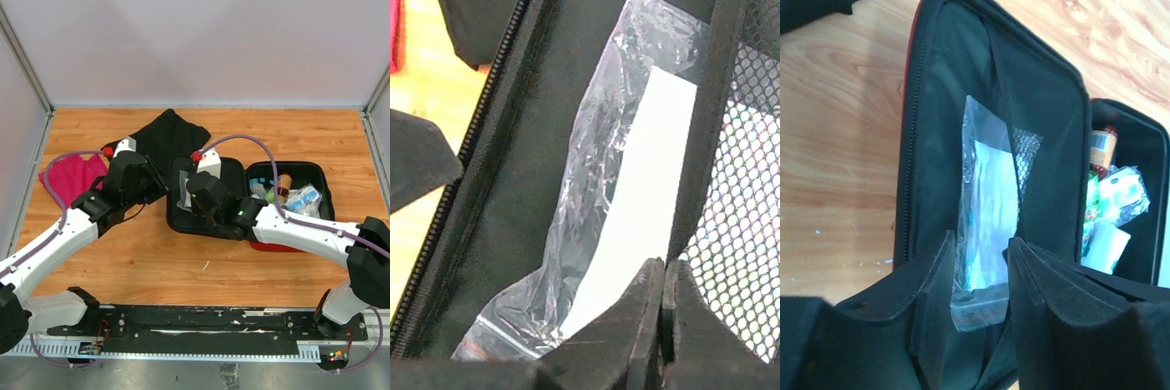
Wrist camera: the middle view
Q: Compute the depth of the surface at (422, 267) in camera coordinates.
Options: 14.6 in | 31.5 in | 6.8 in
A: 6.8 in
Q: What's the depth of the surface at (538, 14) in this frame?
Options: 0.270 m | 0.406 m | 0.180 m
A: 0.180 m
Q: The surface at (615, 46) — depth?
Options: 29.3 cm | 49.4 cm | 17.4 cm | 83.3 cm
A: 17.4 cm
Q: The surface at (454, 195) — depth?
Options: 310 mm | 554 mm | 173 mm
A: 173 mm
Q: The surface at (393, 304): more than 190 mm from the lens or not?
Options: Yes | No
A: Yes
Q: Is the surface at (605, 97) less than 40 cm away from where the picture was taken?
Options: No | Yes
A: Yes
